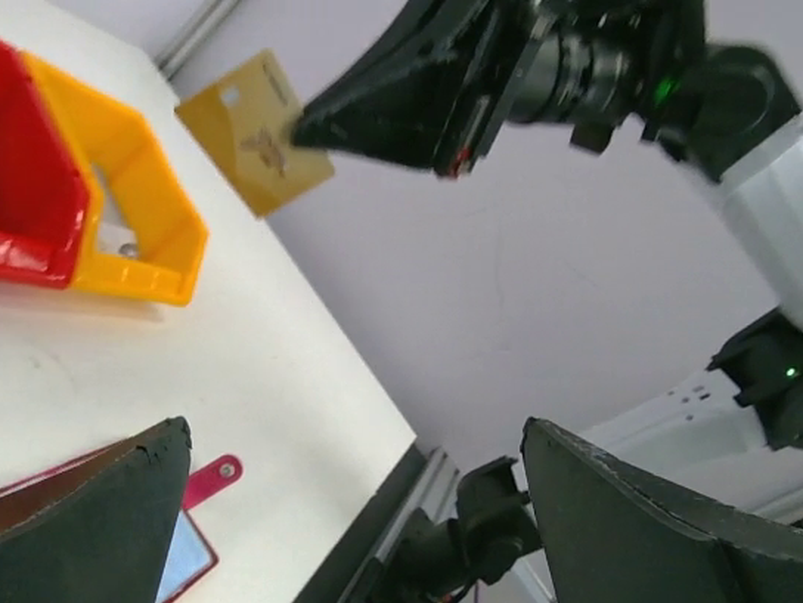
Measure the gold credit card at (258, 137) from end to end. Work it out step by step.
Physical size: about 7.1 cm
Edge pixels: (221, 77), (296, 198)
Size in pixels = sqrt((296 - 221)^2 + (198 - 77)^2) = 142 px
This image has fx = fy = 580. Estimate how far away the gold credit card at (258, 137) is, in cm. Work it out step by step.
Depth = focal length * physical size / size in pixels = 580 * 7.1 / 142 = 29.0 cm
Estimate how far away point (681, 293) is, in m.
0.743
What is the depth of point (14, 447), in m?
0.321
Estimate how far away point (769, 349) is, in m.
0.437
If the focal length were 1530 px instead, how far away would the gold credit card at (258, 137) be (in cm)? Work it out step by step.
Depth = focal length * physical size / size in pixels = 1530 * 7.1 / 142 = 76.5 cm
